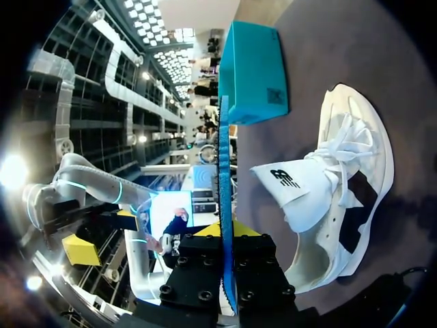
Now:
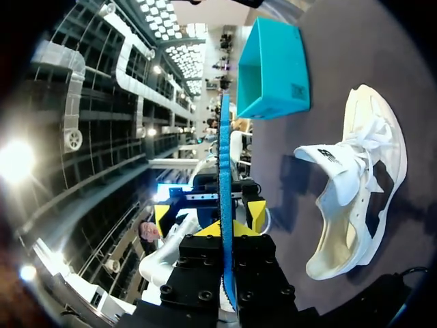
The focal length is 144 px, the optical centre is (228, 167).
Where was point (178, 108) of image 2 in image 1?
[168, 114]
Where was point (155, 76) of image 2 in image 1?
[144, 83]
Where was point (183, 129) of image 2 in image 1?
[173, 134]
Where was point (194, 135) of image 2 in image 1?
[184, 140]
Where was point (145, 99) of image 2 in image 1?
[134, 106]
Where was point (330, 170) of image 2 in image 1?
[280, 197]
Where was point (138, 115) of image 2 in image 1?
[129, 123]
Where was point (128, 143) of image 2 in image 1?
[119, 151]
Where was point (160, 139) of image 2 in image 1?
[150, 145]
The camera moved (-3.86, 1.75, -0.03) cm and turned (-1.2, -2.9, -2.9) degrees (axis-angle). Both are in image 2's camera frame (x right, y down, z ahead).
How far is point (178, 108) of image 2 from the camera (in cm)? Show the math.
Match in image 1: (168, 114)
Lens distortion: too large to triangulate
Depth ≈ 753.4 cm
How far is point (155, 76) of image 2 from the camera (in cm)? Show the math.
Match in image 1: (144, 83)
Lens distortion: too large to triangulate
Depth ≈ 567.1 cm
